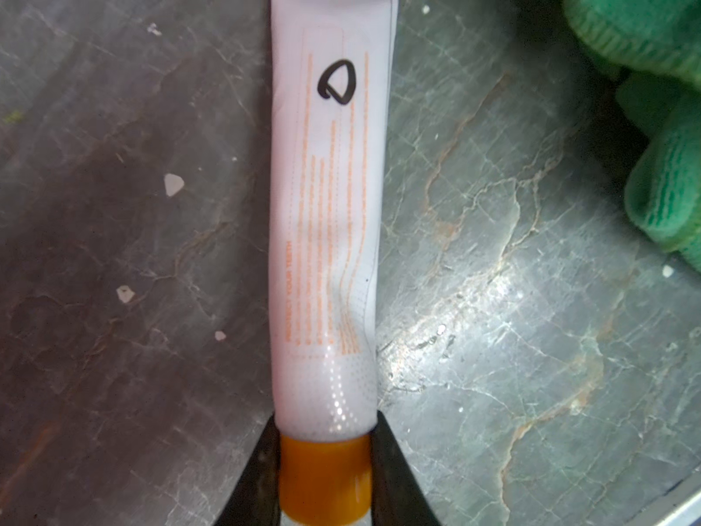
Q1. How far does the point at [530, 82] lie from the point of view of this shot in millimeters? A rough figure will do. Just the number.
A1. 131

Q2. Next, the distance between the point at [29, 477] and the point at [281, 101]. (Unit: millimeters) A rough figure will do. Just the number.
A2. 184

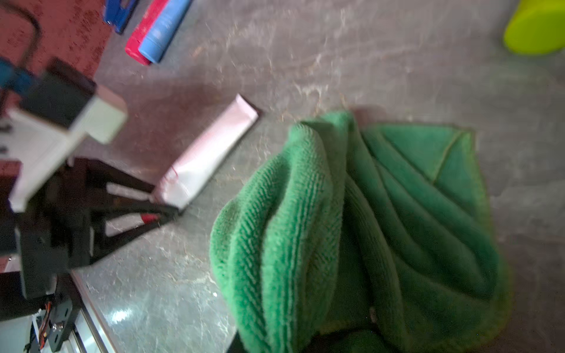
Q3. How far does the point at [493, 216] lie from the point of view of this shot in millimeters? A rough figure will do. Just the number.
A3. 109

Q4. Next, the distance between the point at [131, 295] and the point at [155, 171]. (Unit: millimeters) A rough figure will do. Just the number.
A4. 147

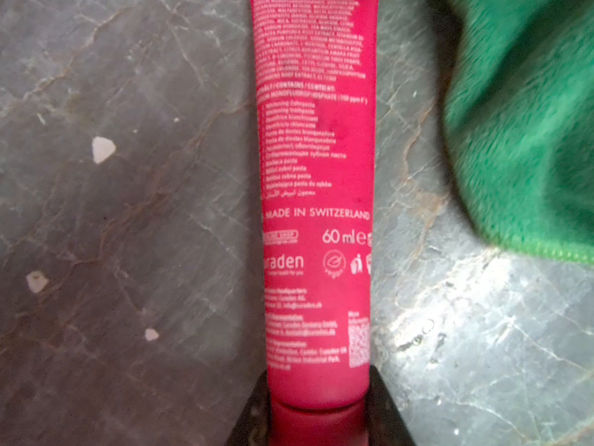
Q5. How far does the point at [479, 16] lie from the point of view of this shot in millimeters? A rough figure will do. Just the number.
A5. 89

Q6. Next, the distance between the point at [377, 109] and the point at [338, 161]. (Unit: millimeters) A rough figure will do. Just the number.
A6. 34

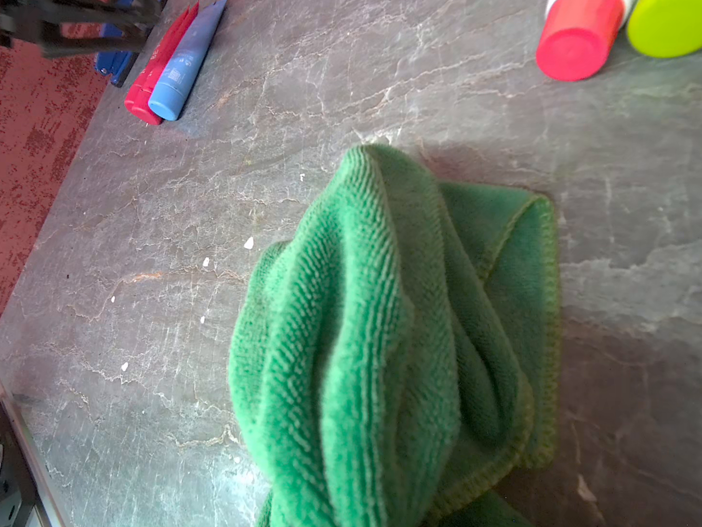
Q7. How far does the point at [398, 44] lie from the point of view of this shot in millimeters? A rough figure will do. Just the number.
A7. 212

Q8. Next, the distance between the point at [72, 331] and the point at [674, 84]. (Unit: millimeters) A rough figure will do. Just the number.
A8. 511

